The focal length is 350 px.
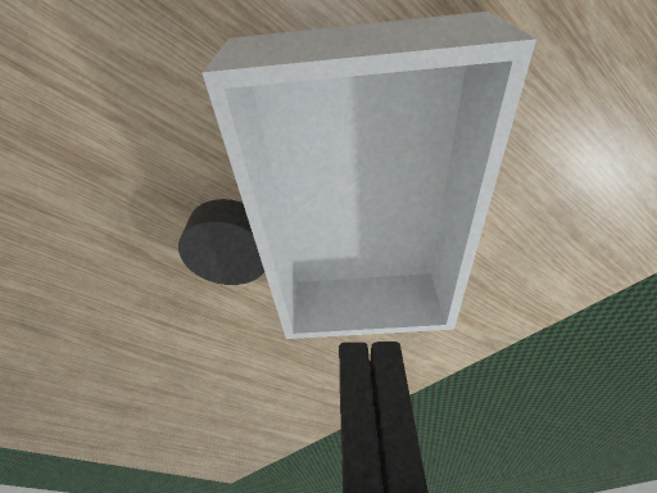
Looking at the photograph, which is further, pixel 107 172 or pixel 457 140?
pixel 107 172

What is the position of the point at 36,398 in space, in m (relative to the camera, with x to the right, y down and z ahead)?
(-0.382, 0.199, 0.454)

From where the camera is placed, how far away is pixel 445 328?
0.842 ft

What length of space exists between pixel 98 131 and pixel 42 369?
0.345m

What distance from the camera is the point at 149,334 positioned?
1.161 ft

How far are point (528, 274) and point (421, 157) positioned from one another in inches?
6.26

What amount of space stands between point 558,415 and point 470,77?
8.444 ft

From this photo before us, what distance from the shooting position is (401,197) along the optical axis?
0.777 ft

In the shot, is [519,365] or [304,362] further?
[519,365]

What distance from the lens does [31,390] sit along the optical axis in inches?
17.27

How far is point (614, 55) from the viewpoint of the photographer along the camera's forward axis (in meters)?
0.181

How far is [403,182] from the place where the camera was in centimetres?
22.9

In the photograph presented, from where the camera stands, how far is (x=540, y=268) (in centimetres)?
29.2

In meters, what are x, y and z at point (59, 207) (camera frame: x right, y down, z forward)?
(-0.189, -0.027, 0.244)

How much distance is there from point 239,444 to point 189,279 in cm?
42.0

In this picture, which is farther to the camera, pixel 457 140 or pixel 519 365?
pixel 519 365

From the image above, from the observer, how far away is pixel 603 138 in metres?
0.212
